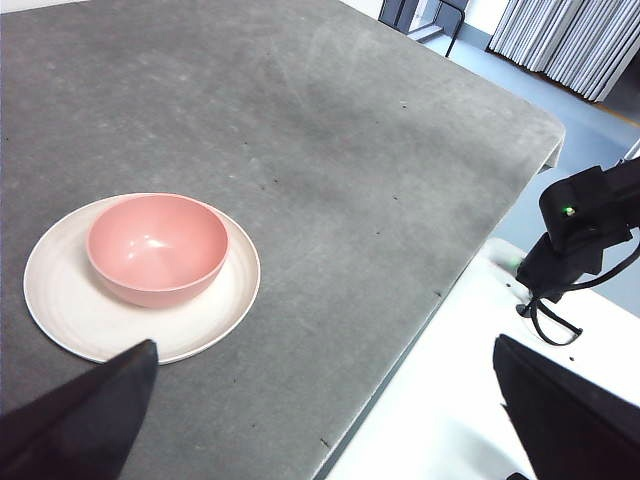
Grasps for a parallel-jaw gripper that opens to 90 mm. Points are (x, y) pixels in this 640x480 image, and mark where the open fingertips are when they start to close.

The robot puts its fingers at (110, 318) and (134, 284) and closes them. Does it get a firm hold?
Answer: Yes

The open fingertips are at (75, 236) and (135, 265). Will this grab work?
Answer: Yes

